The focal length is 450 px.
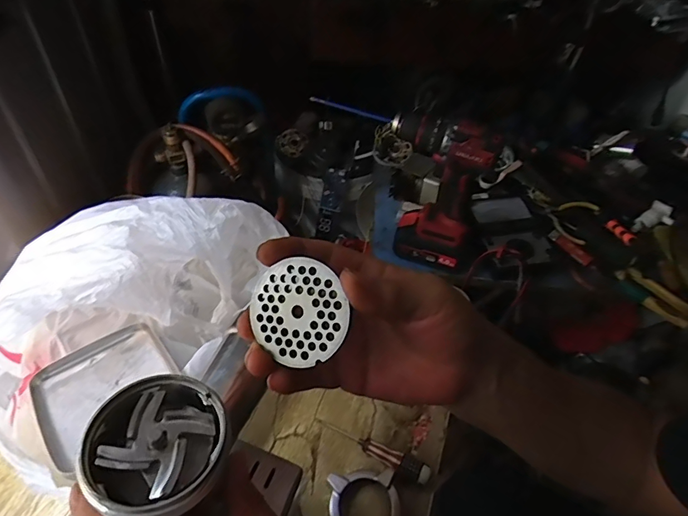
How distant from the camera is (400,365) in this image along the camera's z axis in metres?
0.29

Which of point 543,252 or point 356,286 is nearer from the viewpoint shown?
point 356,286

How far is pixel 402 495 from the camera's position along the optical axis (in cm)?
51.2

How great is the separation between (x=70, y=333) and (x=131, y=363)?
4.36 inches

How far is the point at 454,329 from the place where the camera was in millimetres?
263

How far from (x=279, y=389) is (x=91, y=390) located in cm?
42.1

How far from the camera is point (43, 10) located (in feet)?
2.23

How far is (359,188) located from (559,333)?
1.978 ft

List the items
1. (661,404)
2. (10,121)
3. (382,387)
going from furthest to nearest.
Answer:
(661,404)
(10,121)
(382,387)

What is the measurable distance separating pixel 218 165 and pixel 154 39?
421 mm

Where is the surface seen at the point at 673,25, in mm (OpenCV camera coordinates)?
(702, -495, 953)

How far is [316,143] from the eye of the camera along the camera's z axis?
1084 mm

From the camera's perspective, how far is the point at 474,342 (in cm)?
27.6

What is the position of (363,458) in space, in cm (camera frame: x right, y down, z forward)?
(2.2, 23.5, 52.3)

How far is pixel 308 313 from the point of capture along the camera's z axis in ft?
0.81

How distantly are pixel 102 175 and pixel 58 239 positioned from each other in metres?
0.33

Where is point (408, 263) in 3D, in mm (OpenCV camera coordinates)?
(111, 9, 771)

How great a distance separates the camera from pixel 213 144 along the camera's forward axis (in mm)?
830

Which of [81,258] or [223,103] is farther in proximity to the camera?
[223,103]

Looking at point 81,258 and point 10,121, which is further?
point 10,121

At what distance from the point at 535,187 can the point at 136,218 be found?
731mm

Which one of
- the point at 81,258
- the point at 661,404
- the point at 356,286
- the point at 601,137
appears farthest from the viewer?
the point at 601,137

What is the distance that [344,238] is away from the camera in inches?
43.52
